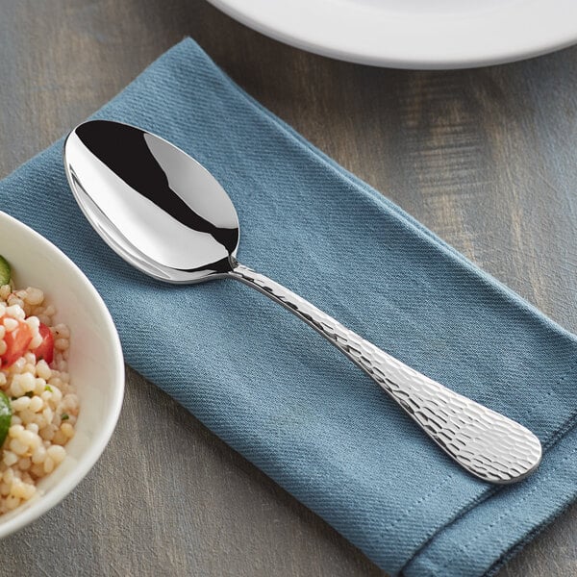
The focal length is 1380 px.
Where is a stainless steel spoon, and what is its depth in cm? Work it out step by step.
Position in the image: (207, 243)
Endpoints: (68, 139), (526, 474)
Apparent size = √((526 - 68)² + (474 - 139)²) = 567 px
Real size ≈ 17.8 cm
Distance from the camera = focal length × real size / apparent size = 1380 × 17.8 / 567 = 43.3 cm
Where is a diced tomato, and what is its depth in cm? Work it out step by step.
Position in the image: (45, 344)
Endpoints: (44, 324), (46, 362)
Apparent size = √((46 - 44)² + (362 - 324)²) = 38 px
Real size ≈ 1.1 cm
Distance from the camera = focal length × real size / apparent size = 1380 × 1.1 / 38 = 39.9 cm
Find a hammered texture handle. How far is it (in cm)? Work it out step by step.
Position in the image: (422, 397)
Endpoints: (235, 267), (529, 472)
Apparent size = √((529 - 235)² + (472 - 267)²) = 358 px
Real size ≈ 10.4 cm
Distance from the camera = focal length × real size / apparent size = 1380 × 10.4 / 358 = 40.1 cm
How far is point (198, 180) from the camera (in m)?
0.45
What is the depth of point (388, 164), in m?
0.47
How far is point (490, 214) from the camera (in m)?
0.46
